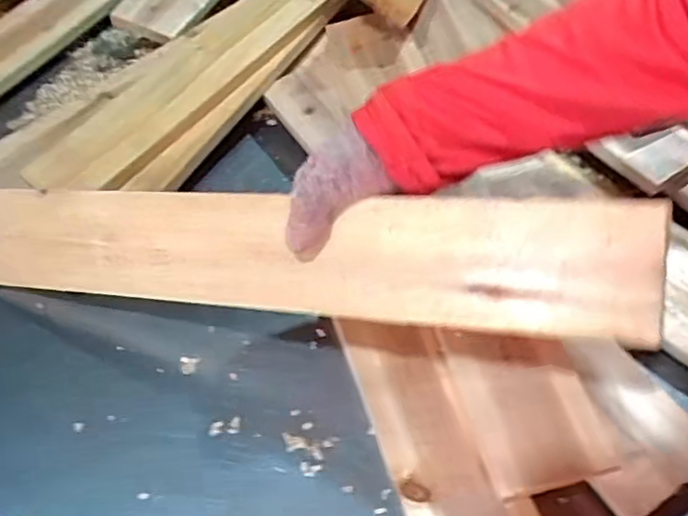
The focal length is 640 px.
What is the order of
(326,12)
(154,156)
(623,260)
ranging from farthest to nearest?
(326,12) > (154,156) > (623,260)

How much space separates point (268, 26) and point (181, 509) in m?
0.496

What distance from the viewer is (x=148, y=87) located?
0.622m

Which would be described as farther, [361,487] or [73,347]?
[73,347]

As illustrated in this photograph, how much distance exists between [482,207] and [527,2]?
1.529ft

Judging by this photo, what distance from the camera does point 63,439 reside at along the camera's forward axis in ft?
1.488

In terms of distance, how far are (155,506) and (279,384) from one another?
4.65 inches

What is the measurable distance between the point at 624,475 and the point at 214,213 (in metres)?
0.323

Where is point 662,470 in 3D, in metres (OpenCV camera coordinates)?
(0.205, 0.137, 0.417)

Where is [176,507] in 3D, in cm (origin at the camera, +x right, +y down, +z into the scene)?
(-11.2, 16.6, 42.7)

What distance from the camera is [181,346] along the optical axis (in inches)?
19.94

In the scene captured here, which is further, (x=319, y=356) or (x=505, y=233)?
(x=319, y=356)

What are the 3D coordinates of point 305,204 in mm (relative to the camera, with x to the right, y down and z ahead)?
(-24, -33, 399)

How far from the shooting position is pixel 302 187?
408mm

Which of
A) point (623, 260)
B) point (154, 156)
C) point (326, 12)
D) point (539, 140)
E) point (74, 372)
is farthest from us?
point (326, 12)

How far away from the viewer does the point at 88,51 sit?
0.752 metres

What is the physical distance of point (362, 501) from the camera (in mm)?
430

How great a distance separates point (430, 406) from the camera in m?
0.451

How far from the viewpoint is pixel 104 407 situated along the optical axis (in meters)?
0.470

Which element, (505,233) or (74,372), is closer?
(505,233)

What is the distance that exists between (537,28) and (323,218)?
0.170m

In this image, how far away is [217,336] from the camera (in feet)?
1.680

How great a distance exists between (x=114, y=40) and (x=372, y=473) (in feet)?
1.968
